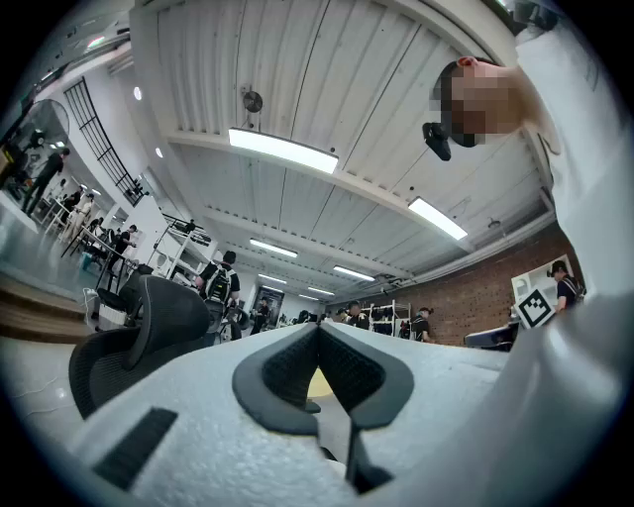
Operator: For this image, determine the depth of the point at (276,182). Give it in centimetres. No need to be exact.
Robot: roughly 215 cm
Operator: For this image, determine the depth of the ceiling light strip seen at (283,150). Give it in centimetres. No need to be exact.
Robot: roughly 129 cm
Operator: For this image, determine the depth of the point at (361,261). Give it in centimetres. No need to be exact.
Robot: roughly 364 cm
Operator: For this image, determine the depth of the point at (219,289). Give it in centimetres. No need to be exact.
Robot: roughly 183 cm
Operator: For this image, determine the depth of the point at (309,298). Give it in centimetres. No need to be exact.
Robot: roughly 550 cm
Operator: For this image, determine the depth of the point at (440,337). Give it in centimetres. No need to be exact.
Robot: roughly 238 cm
